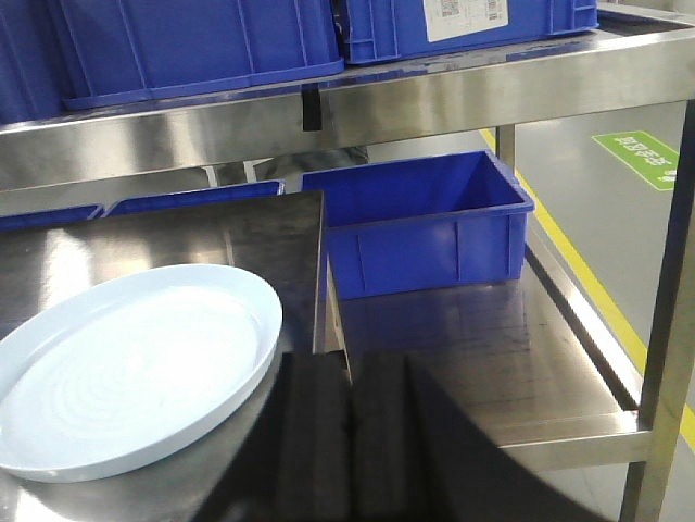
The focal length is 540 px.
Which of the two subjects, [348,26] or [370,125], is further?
[348,26]

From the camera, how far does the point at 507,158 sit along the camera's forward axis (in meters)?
1.143

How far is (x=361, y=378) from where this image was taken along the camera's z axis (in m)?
0.101

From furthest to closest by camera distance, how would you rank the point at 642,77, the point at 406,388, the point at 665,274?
1. the point at 665,274
2. the point at 642,77
3. the point at 406,388

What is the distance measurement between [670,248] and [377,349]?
51.6cm

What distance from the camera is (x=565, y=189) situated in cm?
251.4

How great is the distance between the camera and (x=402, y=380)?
0.101 m

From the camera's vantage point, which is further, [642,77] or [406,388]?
[642,77]

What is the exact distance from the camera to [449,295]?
1104mm

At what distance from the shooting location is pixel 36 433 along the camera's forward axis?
0.299m

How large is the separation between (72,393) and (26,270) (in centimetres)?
21.9

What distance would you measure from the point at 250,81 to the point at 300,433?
0.633 metres

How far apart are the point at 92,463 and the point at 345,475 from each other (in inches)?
8.67

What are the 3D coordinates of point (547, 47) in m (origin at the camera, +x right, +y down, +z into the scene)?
(0.207, -0.204, 0.567)

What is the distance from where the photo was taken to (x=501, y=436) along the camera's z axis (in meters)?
0.754

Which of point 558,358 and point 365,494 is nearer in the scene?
point 365,494

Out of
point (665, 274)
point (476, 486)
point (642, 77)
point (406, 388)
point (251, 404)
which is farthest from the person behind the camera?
point (665, 274)

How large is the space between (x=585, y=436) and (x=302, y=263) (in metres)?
0.517

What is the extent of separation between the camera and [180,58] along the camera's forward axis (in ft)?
2.137

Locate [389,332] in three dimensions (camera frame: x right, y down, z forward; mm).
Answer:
(78, 169, 1026)

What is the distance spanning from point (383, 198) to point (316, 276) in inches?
36.16

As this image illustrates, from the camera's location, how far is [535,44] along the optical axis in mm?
628

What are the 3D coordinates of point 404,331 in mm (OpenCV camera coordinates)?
(107, 166, 1021)
